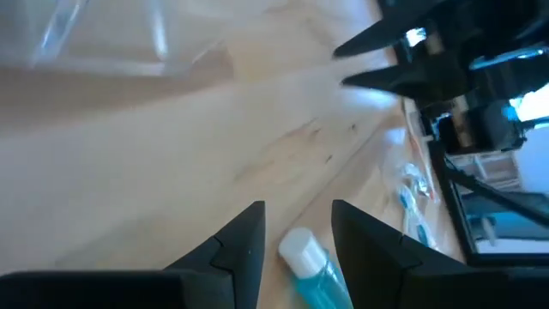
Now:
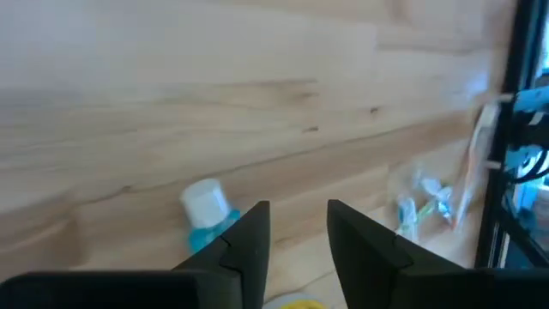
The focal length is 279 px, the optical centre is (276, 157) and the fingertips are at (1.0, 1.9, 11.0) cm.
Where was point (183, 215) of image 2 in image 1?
[287, 267]
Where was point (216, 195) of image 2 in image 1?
[312, 243]
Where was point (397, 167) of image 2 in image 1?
[383, 165]
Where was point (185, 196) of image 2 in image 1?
[283, 249]
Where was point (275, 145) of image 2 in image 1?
[316, 181]
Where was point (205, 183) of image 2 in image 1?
[298, 234]
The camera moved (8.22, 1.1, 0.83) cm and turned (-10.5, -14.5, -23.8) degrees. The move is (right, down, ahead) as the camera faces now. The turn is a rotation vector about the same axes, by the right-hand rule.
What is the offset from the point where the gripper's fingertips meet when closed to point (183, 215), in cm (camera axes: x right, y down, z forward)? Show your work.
Match in image 1: (287, 267)
Lens distortion: small
Corrected for the turn = (287, 267) rotated by (10.5, 14.5, 23.8) degrees = (321, 224)
Disparity in x = 321 - 183 = 138 px
Pixels from centre = 321 - 276 = 45 px
Depth = (focal length * move right - pixels from centre * move ahead) / disparity = (279 * 8.22 - 45 * 0.83) / 138 = (2293.38 - 37.35) / 138 = 2256.03 / 138 = 16.3 cm
Right of the camera = (x - centre x) * depth / focal length = (183 - 276) * 16.3 / 279 = -5.4 cm
Down from the camera = (y - centre y) * depth / focal length = (215 - 157) * 16.3 / 279 = 3.4 cm
From the fingertips = (right, down, depth) - fingertips = (-5.4, 3.4, 16.3) - (1.0, 1.9, 11.0) = (-6.4, 1.5, 5.3) cm
Between the fingers? no
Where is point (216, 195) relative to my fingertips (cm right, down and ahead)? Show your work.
Match in image 1: (312, 243)
Lens distortion: small
Corrected for the turn = (312, 243) rotated by (10.5, 14.5, 23.8) degrees = (354, 215)
Disparity in x = 354 - 216 = 138 px
Pixels from centre = 354 - 276 = 78 px
Depth = (focal length * move right - pixels from centre * move ahead) / disparity = (279 * 8.22 - 78 * 0.83) / 138 = (2293.38 - 64.74) / 138 = 2228.64 / 138 = 16.1 cm
Right of the camera = (x - centre x) * depth / focal length = (216 - 276) * 16.1 / 279 = -3.5 cm
Down from the camera = (y - centre y) * depth / focal length = (195 - 157) * 16.1 / 279 = 2.2 cm
From the fingertips = (right, down, depth) - fingertips = (-3.5, 2.2, 16.1) - (1.0, 1.9, 11.0) = (-4.5, 0.3, 5.1) cm
Between the fingers? no
